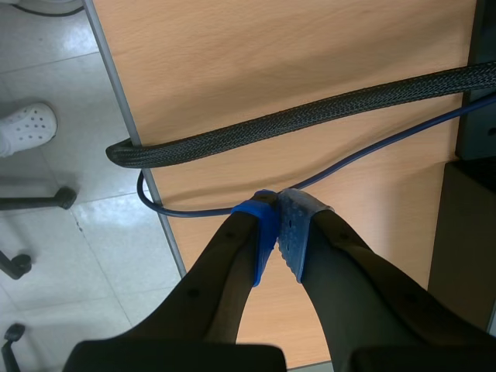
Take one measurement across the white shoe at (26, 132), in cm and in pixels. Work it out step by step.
Actual span ≈ 11.5 cm
Edges: (19, 110), (31, 147)
Span in the image = √((31 - 19)² + (147 - 110)²) = 39 px
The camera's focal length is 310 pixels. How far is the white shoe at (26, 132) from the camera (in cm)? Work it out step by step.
Distance = focal length · actual span / span in the image = 310 · 11.5 / 39 = 91.4 cm
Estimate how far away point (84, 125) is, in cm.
97.1
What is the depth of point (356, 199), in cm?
25.5
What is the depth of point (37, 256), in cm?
121.8
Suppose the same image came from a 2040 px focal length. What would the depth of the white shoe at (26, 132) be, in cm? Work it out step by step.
Distance = focal length · actual span / span in the image = 2040 · 11.5 / 39 = 601.5 cm
